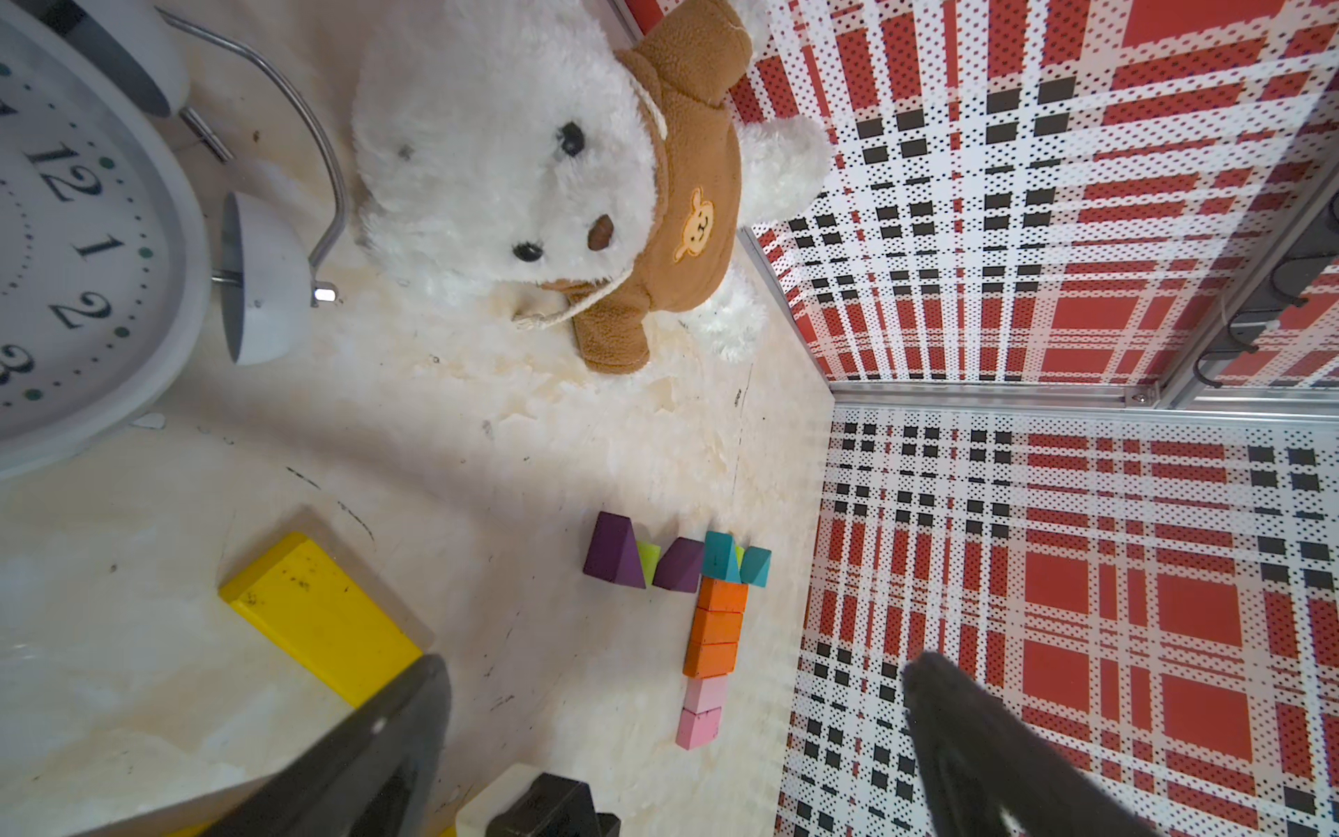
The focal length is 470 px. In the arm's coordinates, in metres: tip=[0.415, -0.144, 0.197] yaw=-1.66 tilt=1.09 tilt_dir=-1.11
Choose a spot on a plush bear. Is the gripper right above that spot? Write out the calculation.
Plush bear: at (560, 164)
Where the gripper would land: (316, 558)
Offset right in the picture ≈ 0.049 m
Offset up in the picture ≈ 0.142 m
Picture right, in the arm's axes = (cos(yaw), sin(yaw)) = (cos(-1.66), sin(-1.66)) = (-0.089, -0.996)
Picture up, in the arm's axes = (-sin(yaw), cos(yaw)) = (0.996, -0.089)
Move = offset right × picture right + offset up × picture up = 0.049 × (-0.089, -0.996) + 0.142 × (0.996, -0.089) = (0.137, -0.061) m
Goal = tip + move = (0.415, -0.144) + (0.137, -0.061) = (0.552, -0.205) m
Length of the move = √(0.137² + (-0.061)²) = 0.150 m
Lined up (within 0.02 m)? 0.150 ≥ 0.02, so no
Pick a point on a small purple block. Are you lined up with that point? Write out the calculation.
Small purple block: at (681, 562)
Where the gripper would land: (316, 558)
Offset right in the picture ≈ 0.267 m
Offset up in the picture ≈ -0.064 m
Picture right, in the arm's axes = (cos(yaw), sin(yaw)) = (cos(-1.66), sin(-1.66)) = (-0.089, -0.996)
Picture up, in the arm's axes = (-sin(yaw), cos(yaw)) = (0.996, -0.089)
Move = offset right × picture right + offset up × picture up = 0.267 × (-0.089, -0.996) + (-0.064) × (0.996, -0.089) = (-0.088, -0.260) m
Goal = tip + move = (0.415, -0.144) + (-0.088, -0.260) = (0.327, -0.404) m
Length of the move = √((-0.088)² + (-0.260)²) = 0.274 m
Lined up (within 0.02 m)? 0.274 ≥ 0.02, so no
